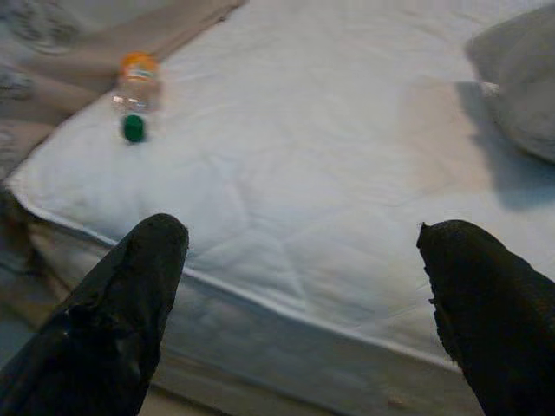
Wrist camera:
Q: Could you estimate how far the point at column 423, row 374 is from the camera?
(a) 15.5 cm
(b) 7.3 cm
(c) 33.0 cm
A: c
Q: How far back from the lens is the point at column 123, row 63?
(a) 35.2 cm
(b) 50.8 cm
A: b
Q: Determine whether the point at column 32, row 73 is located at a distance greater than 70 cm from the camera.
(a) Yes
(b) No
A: b
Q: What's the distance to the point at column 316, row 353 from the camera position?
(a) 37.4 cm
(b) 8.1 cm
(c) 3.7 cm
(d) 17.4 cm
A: a
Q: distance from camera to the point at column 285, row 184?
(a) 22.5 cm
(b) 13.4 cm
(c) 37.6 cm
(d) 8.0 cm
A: c
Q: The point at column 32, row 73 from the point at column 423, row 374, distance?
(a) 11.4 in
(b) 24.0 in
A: b
